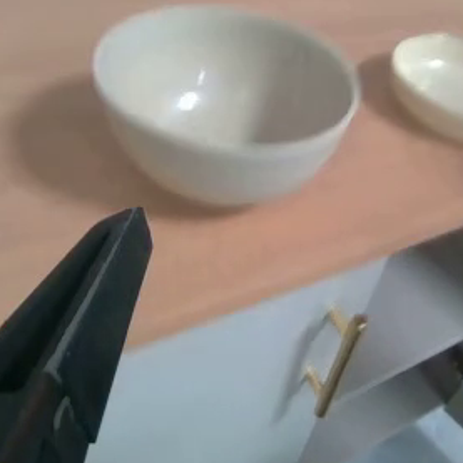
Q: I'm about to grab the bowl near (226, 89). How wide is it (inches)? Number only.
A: 5.3
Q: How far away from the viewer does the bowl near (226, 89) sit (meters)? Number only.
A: 0.363
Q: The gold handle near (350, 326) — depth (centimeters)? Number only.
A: 40.5
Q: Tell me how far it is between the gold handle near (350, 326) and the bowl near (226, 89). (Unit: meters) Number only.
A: 0.191
